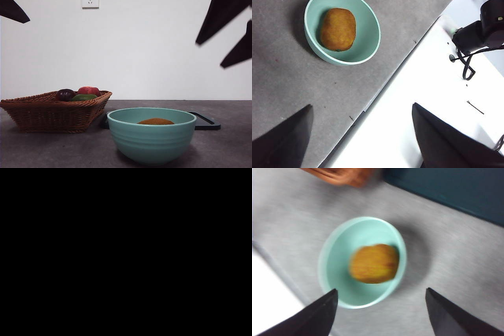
**With 0.11 metres more along my pointing direction, would I still be short of the bowl at (371,44)? Write 1 for yes and 0 for no.**
1

